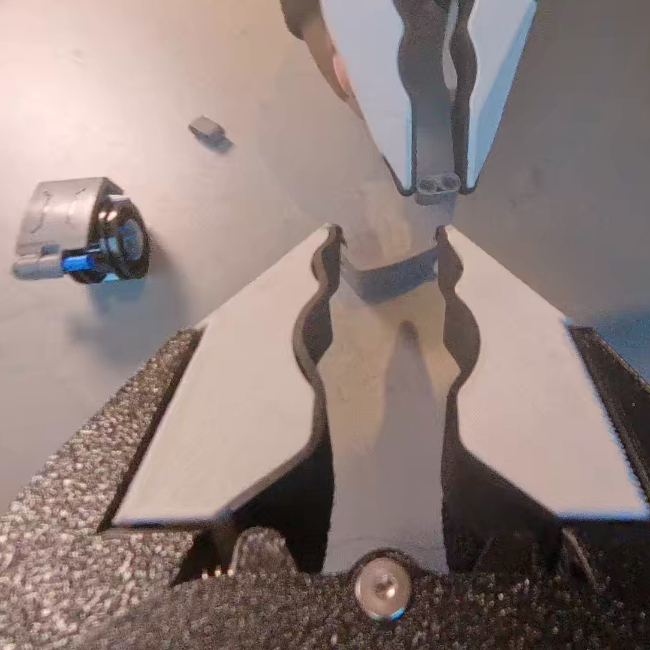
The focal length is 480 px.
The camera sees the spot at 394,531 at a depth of 16.8cm.
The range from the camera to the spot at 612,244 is 19.7cm.
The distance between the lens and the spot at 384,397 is 18.4cm.
